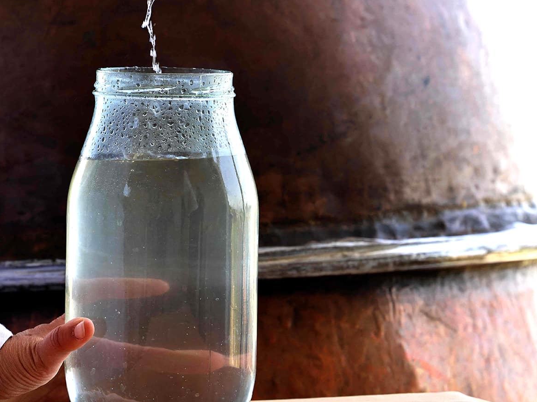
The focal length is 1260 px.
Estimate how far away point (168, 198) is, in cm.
100.7
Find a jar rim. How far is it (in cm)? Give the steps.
Position in the image: (165, 83)
Edges: (94, 83), (233, 85)
Span in the image = √((233 − 94)² + (85 − 83)²) = 139 px
Actual span ≈ 11.0 cm
Depth = focal length × actual span / span in the image = 1260 × 11.0 / 139 = 99.7 cm
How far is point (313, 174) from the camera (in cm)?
148.2
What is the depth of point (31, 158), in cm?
147.0
